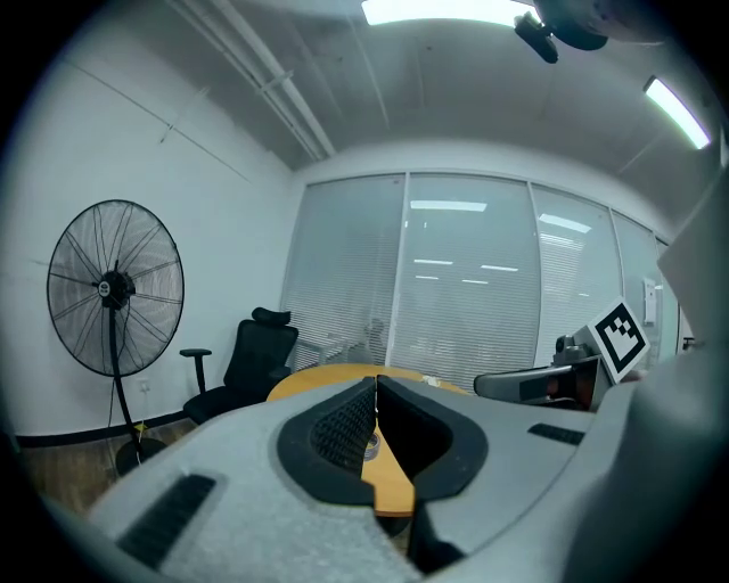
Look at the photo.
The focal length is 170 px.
From where this photo was taken, how far away is the spot at <265, 369>? Tell me briefly. Depth: 106.4 cm.
How far is the spot at <432, 172> from where the picture was taken? Answer in a sentence. It's 123.0 cm away.
Let me know the depth of the spot at <488, 188>. Answer in a sentence. The spot at <488, 188> sits about 110.0 cm away.
what's the real distance the spot at <390, 358> to the spot at <404, 320>
Tell me briefly. ~28.7 cm
Determine the distance from the spot at <232, 323> to the spot at <265, 369>. Answer in a sentence. It's about 48.6 cm.
Camera-to-spot at <404, 320> range? Tell me briefly. Depth: 117.9 cm.
